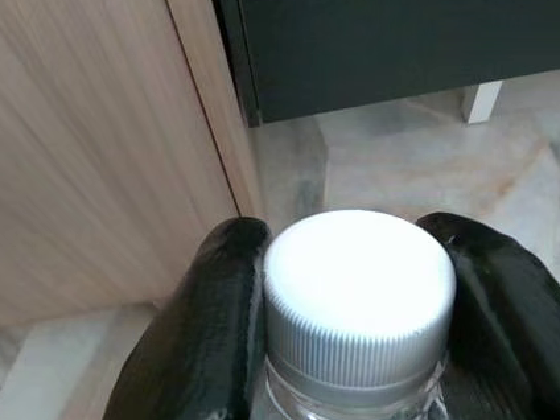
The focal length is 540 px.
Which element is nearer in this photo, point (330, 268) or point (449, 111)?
point (330, 268)

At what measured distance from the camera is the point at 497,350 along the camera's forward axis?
0.063m

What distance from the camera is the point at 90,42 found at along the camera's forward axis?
31.3 cm

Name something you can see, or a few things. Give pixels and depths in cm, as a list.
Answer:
- white cap [358, 283]: 7.4 cm

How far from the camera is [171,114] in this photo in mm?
386

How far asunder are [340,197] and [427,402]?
80.4 cm

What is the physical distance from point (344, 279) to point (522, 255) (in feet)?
0.078

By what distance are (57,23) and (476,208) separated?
0.712 meters

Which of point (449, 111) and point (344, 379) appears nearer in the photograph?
point (344, 379)

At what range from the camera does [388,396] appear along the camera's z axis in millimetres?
75

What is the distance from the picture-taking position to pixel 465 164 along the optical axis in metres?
0.886

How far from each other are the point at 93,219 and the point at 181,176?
0.107 meters

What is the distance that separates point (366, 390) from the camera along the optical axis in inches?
2.88

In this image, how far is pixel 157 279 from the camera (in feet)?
2.197

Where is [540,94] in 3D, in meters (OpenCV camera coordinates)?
(0.452, -0.201, 0.932)

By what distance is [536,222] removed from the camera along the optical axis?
83.3 cm

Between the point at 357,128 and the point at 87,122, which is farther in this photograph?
the point at 357,128

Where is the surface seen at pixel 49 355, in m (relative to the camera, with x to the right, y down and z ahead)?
(-0.353, 0.223, 0.805)
